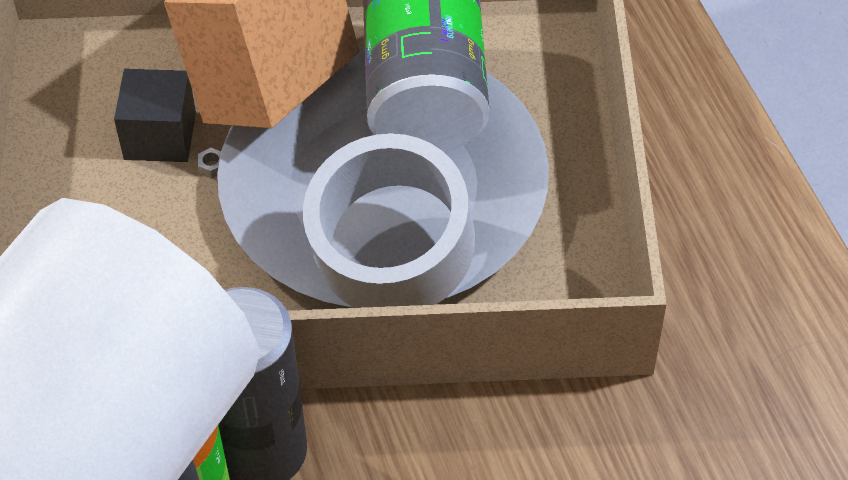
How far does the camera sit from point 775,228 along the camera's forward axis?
3.633 ft

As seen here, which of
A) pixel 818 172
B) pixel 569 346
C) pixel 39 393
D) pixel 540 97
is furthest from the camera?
pixel 818 172

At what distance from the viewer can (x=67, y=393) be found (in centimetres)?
60.8

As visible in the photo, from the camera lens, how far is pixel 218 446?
3.048 feet

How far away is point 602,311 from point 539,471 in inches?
3.93

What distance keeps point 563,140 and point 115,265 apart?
21.76 inches

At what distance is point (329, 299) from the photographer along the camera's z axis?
1.053 metres

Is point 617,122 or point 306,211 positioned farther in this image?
point 617,122

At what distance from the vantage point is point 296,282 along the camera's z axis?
1.061 meters

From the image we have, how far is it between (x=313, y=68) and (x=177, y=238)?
134 millimetres

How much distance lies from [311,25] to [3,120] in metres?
0.211

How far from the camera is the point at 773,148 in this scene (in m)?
1.143

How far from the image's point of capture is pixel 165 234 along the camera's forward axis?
1104 mm

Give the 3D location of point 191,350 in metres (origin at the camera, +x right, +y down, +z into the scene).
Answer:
(-0.082, 0.039, 0.637)

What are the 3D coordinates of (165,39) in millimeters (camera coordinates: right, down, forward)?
(-172, -133, 1196)

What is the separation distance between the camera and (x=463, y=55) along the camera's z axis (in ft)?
3.520

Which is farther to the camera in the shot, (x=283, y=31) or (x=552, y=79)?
(x=552, y=79)
